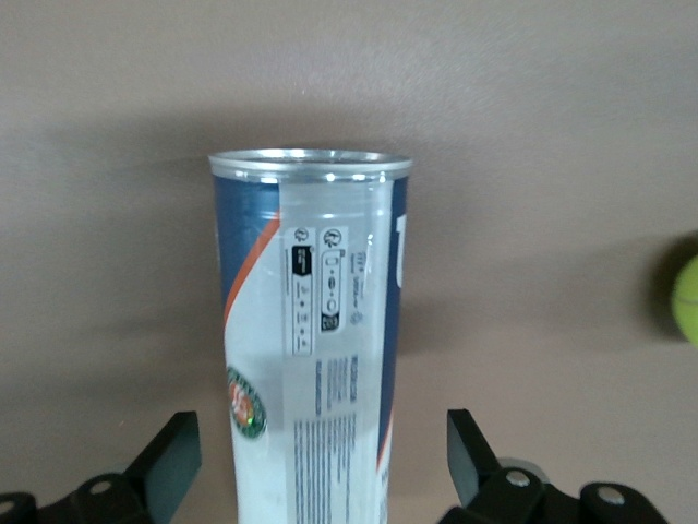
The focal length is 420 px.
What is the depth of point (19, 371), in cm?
22.4
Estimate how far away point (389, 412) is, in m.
0.179
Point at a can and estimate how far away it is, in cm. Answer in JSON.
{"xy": [311, 218], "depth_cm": 13.7}
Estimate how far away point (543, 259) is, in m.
0.220
